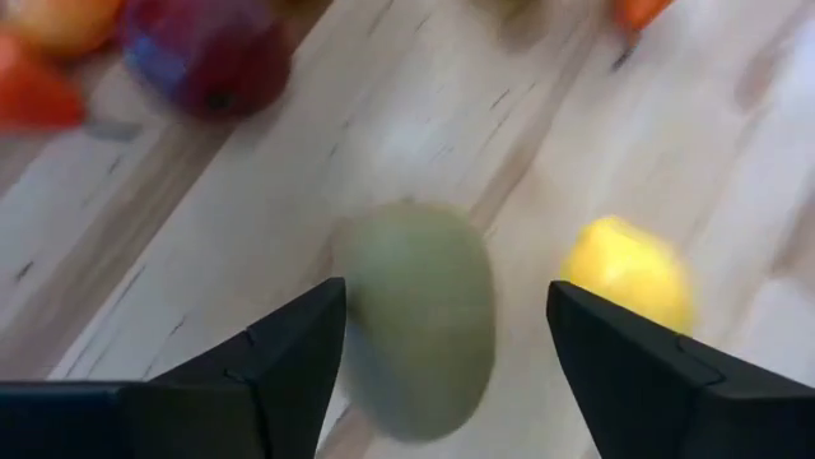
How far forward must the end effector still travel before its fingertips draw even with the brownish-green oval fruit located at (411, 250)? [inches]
1.8 inches

